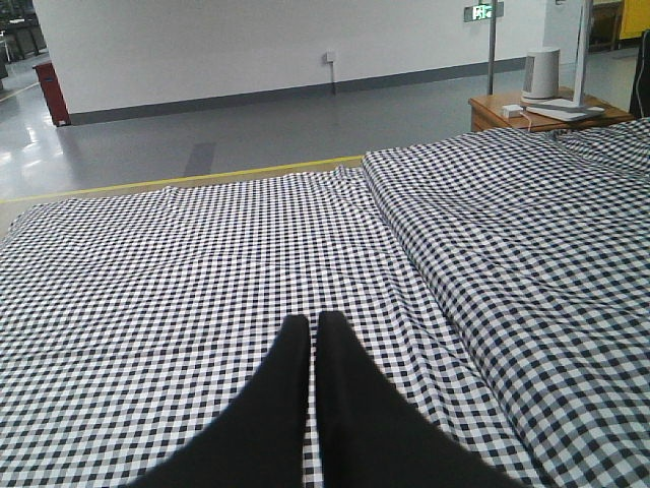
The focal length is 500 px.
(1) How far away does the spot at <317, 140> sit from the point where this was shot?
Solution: 3498 mm from the camera.
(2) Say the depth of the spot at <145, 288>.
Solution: Approximately 1021 mm.
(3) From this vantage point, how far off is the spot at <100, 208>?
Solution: Roughly 1443 mm from the viewpoint.
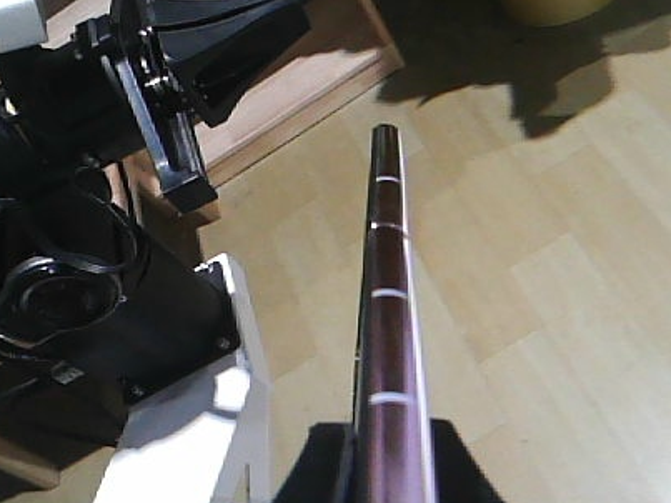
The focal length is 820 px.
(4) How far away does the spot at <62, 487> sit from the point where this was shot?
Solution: 1625 mm from the camera.
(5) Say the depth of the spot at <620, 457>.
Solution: Approximately 1165 mm.
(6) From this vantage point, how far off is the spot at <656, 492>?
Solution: Roughly 1118 mm from the viewpoint.
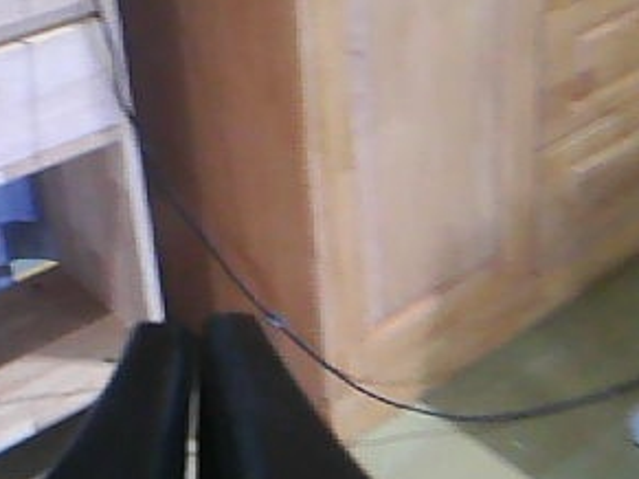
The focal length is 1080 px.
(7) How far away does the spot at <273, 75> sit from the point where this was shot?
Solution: 1205 mm from the camera.
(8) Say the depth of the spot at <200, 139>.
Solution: Approximately 1383 mm.
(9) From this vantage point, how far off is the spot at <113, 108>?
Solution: Roughly 1232 mm from the viewpoint.
